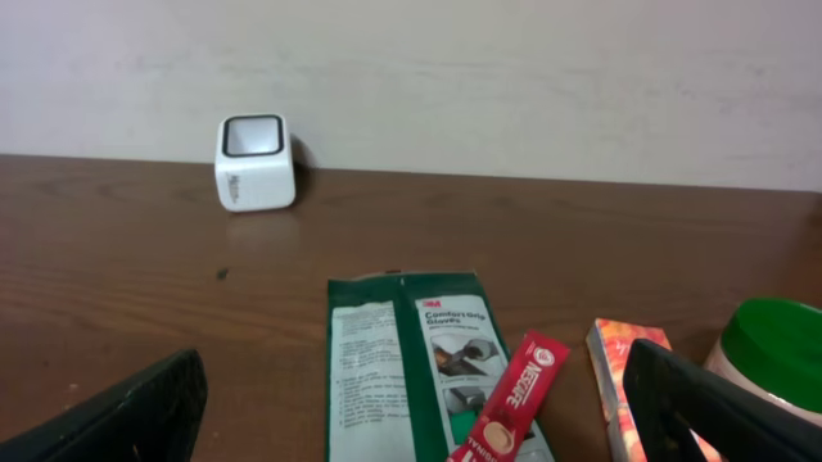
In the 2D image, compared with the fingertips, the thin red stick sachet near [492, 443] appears lower.
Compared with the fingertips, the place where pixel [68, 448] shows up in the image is lower.
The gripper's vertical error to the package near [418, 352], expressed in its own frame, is 0.14 m down.
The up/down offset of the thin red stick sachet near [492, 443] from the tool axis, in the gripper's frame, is 0.14 m down.
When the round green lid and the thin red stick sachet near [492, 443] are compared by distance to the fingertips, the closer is the thin red stick sachet.
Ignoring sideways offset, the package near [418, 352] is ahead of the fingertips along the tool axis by 0.17 m.
